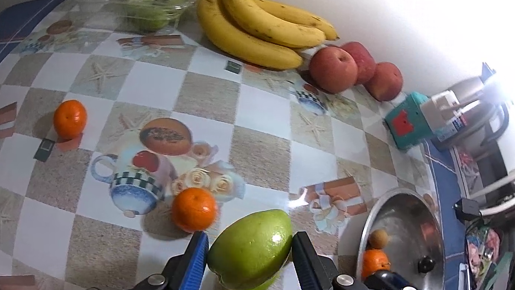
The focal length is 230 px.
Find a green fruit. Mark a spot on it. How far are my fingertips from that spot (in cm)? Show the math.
Where the fingertips would meet: at (247, 235), depth ~ 13.1 cm
Green fruit: at (250, 249), depth ~ 10.5 cm
Forward = object depth - fingertip depth = 10.5 - 13.1 = -2.6 cm
Right of the fingertips ~ 0.2 cm
Down from the fingertips ~ 0.0 cm
Straight-line distance = sqrt(forward**2 + right**2 + down**2) = sqrt((-2.6)**2 + 0.2**2 + 0.0**2) = 2.6 cm
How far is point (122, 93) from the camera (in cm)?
20.8
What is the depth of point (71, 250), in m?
0.145
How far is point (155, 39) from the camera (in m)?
0.252
